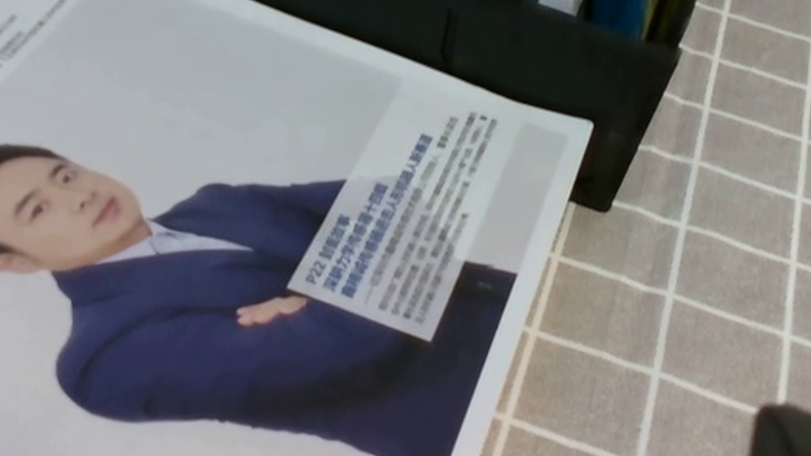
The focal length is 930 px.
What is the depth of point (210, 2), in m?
0.379
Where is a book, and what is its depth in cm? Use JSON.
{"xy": [255, 237], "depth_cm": 32.1}
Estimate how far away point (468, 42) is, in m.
0.359
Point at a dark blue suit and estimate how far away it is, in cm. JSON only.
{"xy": [156, 350], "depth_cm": 29.3}
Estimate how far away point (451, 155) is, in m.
0.354
